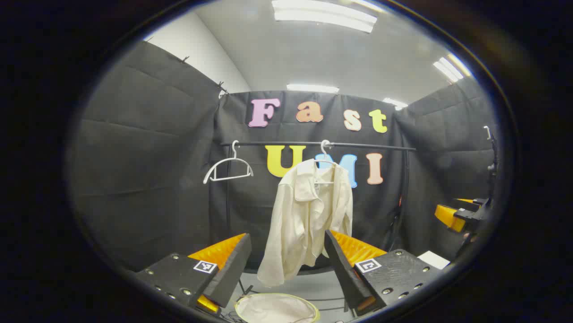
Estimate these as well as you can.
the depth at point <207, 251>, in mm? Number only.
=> 89
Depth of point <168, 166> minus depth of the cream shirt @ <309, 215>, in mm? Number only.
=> 232
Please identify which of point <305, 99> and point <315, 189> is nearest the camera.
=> point <315, 189>
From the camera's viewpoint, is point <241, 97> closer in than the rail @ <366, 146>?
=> no
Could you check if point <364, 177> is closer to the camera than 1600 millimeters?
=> yes
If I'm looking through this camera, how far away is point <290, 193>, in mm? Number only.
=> 494
